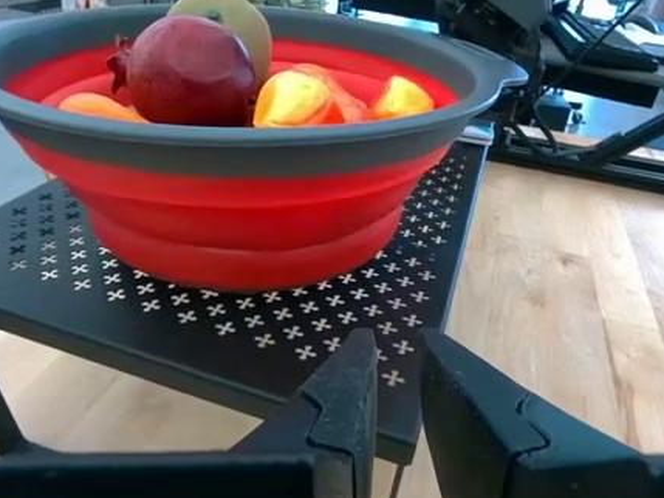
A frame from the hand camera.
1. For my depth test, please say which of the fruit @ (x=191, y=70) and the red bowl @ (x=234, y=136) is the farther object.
The fruit, by depth.
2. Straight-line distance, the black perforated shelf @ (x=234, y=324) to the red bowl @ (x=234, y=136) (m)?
Roughly 0.083 meters.
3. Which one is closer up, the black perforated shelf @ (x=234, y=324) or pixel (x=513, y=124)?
The black perforated shelf @ (x=234, y=324) sits closer.
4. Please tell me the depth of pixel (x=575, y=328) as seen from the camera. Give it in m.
It's roughly 0.399 meters from the lens.
